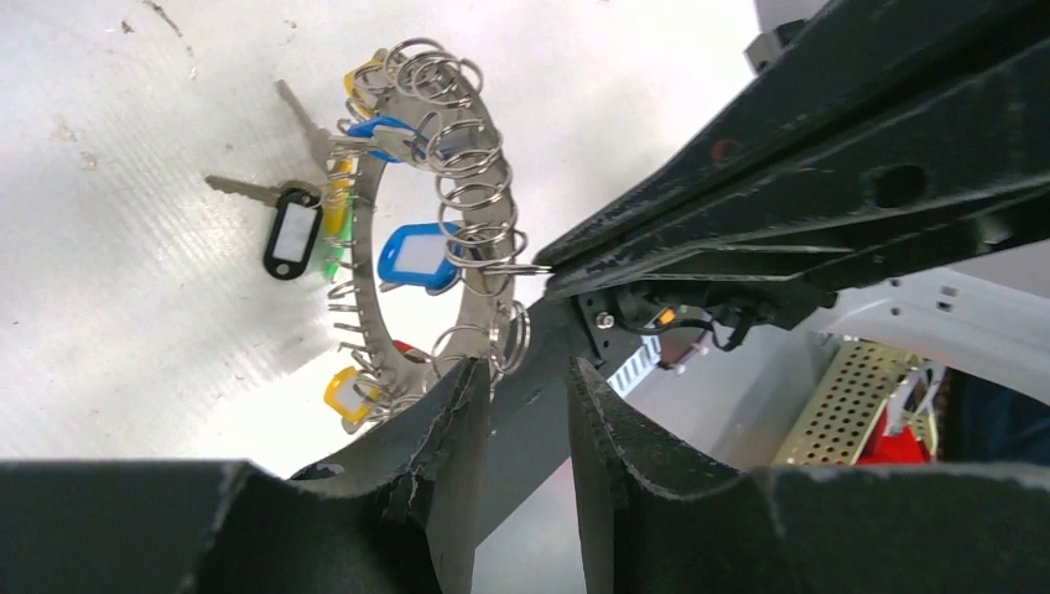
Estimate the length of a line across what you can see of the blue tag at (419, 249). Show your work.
True span ≈ 2.0 cm
Endpoints: (414, 284), (424, 224)
Span in the image = √((424 − 414)² + (284 − 224)²) = 61 px
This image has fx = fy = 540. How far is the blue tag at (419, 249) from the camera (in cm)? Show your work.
Distance = focal length × true span / span in the image = 540 × 2.0 / 61 = 17.7 cm
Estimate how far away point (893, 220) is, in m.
0.126
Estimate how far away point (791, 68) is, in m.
0.104
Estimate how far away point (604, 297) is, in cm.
43.2
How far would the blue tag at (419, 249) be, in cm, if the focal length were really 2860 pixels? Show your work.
Distance = focal length × true span / span in the image = 2860 × 2.0 / 61 = 93.8 cm
